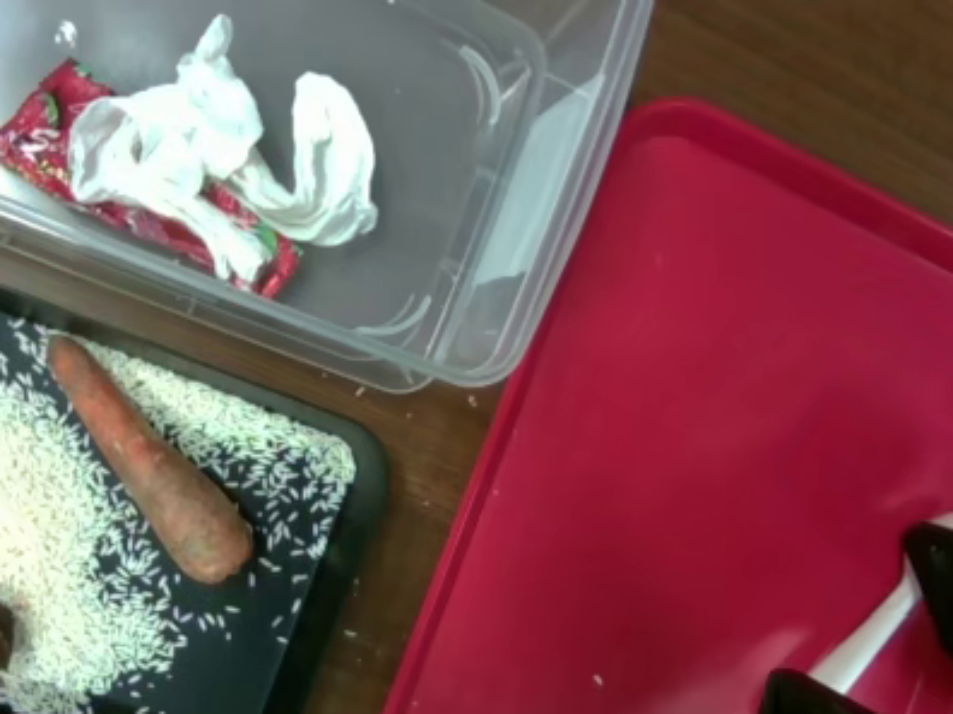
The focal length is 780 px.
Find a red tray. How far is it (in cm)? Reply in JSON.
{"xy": [795, 383], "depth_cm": 40.5}
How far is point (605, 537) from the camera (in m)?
0.39
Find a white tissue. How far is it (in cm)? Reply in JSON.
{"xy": [164, 140], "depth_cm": 31.9}
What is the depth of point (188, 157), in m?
0.32
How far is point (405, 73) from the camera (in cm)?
36.5
